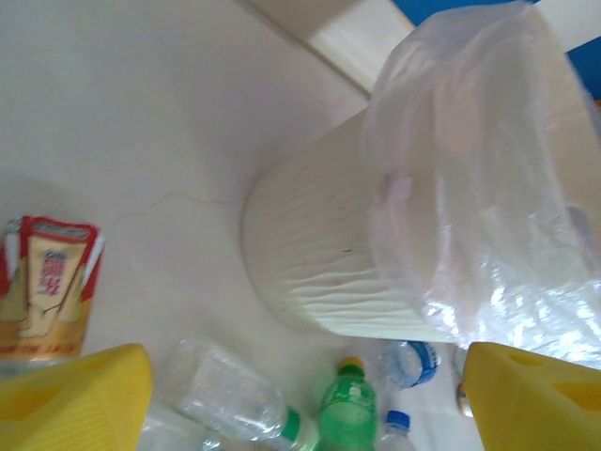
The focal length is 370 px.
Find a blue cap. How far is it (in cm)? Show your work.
Pixel: (397, 418)
Edge pixels: (386, 416), (410, 422)
Size in pixels = sqrt((410 - 386)^2 + (422 - 416)^2) = 25 px
Physical size: about 3.1 cm
Depth = focal length * physical size / size in pixels = 370 * 3.1 / 25 = 45.9 cm
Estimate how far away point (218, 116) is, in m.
0.424
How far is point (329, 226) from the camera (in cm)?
31.1
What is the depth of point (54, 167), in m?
0.298
